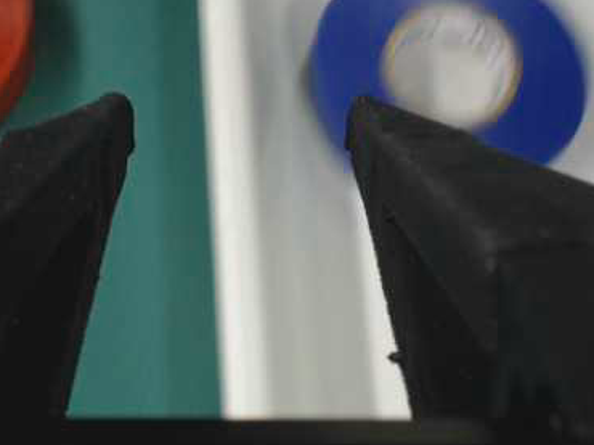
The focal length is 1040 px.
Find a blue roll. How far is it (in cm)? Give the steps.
Position in the image: (435, 2)
Endpoints: (313, 46), (581, 63)
Span in the image = sqrt((581 - 313)**2 + (63 - 46)**2) = 269 px
True span ~ 7.4 cm
Distance from the camera = focal length * true span / span in the image = 1040 * 7.4 / 269 = 28.6 cm
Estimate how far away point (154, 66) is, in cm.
29.7
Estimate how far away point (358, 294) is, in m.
0.279
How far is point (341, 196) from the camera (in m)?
0.288
